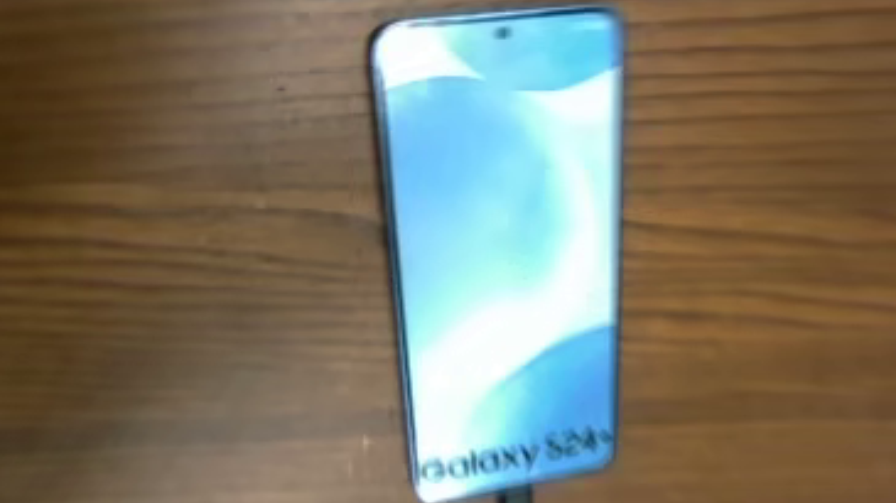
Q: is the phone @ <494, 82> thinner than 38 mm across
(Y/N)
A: N
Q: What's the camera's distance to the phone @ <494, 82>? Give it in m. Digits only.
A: 0.232
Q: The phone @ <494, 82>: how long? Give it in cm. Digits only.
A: 15.7
